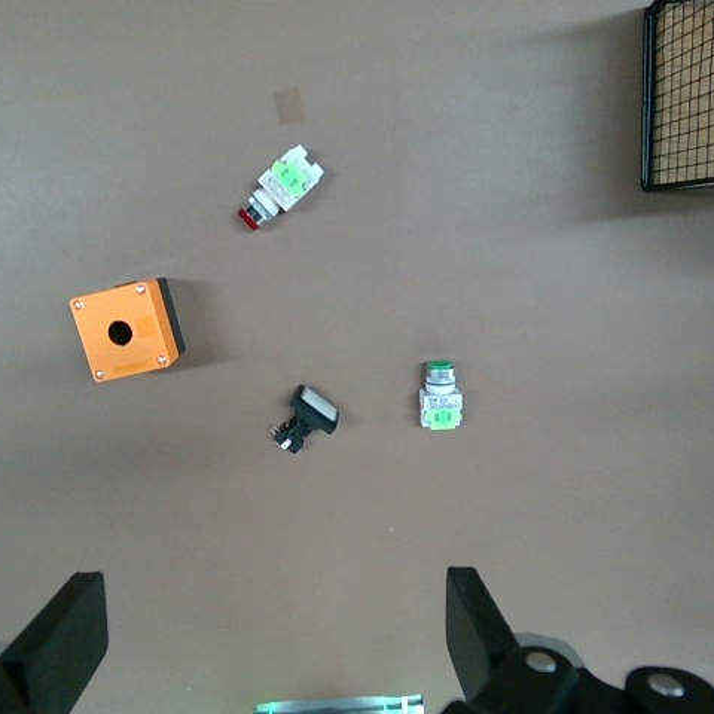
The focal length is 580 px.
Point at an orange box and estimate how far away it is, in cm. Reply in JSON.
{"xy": [128, 327], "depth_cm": 52.0}
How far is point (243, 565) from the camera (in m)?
0.628
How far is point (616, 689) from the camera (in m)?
0.104
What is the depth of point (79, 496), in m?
0.610
